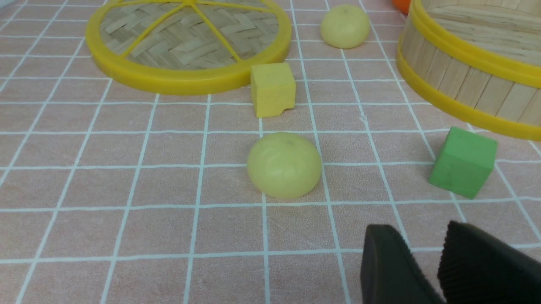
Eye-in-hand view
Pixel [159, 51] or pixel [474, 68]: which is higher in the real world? pixel [474, 68]
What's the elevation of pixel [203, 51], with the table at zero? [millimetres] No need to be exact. 23
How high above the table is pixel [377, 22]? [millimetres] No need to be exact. 0
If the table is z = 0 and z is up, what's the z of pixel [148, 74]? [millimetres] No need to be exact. 17
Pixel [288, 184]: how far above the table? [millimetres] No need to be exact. 23
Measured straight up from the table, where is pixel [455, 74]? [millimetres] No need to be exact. 39
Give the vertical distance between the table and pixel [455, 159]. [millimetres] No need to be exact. 29
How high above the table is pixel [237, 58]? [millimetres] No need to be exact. 19
